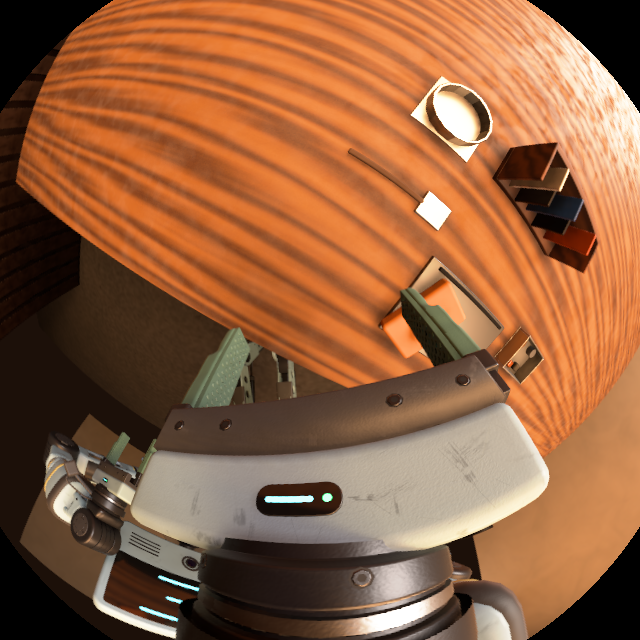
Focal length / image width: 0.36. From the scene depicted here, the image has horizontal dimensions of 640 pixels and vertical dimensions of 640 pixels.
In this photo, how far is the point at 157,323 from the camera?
145.6cm

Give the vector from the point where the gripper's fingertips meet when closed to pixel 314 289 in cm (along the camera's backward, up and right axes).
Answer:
(-22.9, 5.2, -0.9)

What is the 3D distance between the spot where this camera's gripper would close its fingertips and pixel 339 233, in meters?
0.228

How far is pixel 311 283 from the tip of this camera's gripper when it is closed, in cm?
23.3

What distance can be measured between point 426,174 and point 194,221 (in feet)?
1.266

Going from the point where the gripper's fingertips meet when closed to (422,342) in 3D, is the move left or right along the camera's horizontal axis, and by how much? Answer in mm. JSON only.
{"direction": "right", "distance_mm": 56}

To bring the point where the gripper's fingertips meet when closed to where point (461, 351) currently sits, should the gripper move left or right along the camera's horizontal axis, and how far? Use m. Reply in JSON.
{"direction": "right", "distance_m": 0.056}

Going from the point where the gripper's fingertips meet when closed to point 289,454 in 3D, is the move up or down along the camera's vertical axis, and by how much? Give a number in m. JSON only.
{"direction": "down", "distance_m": 0.032}

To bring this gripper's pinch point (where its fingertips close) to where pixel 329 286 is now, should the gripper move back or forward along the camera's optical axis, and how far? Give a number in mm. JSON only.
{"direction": "forward", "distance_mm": 225}

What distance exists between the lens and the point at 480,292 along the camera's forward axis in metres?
0.367

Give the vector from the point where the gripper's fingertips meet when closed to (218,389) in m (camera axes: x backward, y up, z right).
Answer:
(0.044, -0.035, -0.053)

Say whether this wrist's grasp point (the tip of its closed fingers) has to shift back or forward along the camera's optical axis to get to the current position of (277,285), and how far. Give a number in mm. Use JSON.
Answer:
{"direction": "forward", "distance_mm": 228}

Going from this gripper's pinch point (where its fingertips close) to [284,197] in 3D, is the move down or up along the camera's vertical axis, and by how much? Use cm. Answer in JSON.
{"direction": "up", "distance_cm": 18.6}

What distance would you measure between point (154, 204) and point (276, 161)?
0.788 ft

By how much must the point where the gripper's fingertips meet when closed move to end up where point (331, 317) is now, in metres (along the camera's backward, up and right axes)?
(-0.253, 0.006, 0.020)

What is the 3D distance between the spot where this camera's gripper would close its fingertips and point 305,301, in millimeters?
244

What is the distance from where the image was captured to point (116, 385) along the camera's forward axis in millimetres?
1924

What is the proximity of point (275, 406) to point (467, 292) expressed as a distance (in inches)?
15.96

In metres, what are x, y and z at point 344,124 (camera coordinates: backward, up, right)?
(-0.250, 0.287, 0.036)

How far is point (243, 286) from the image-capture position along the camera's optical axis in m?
0.383
